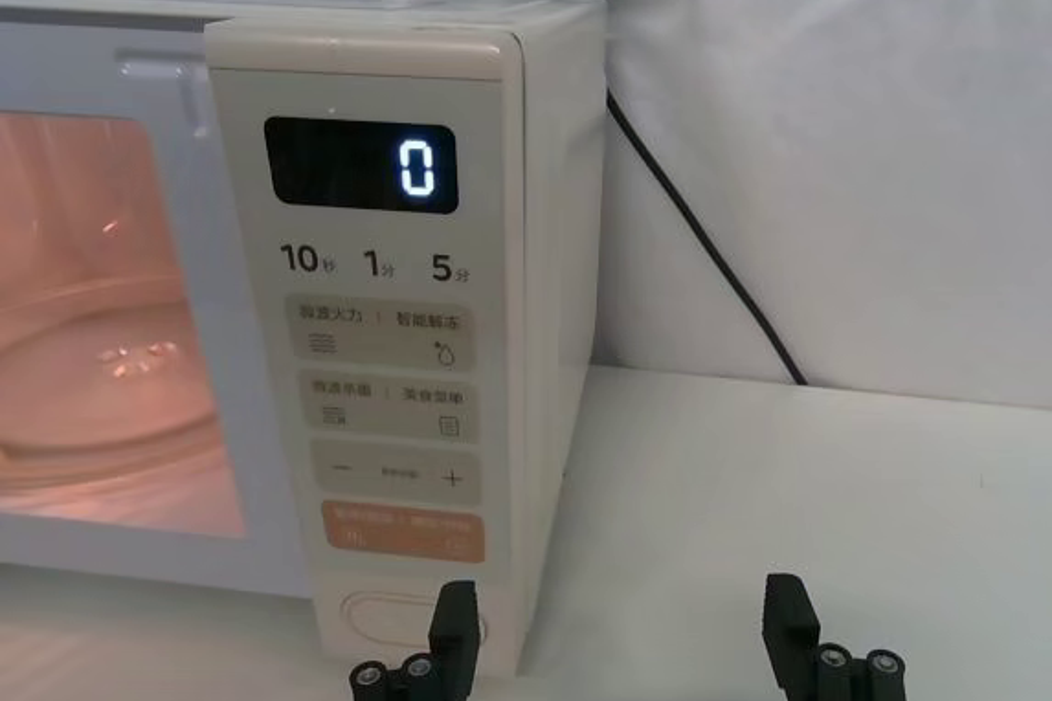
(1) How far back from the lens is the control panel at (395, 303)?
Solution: 21.3 centimeters.
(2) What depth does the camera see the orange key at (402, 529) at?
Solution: 25.5 centimeters.
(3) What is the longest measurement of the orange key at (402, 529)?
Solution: 5.8 centimeters.
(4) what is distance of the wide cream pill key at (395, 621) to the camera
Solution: 27.9 centimeters.
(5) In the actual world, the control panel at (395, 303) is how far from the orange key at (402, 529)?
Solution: 8.8 centimeters.
